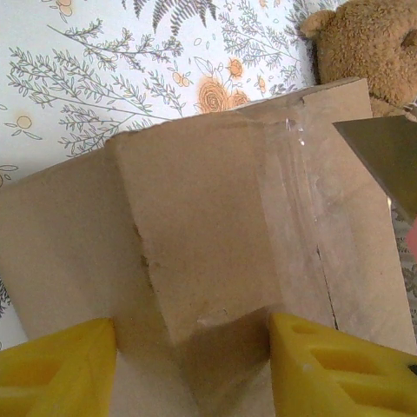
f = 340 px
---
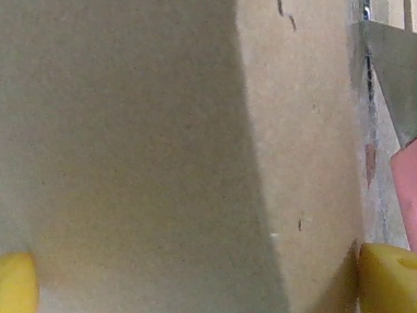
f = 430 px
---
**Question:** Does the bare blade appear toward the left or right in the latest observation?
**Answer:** right

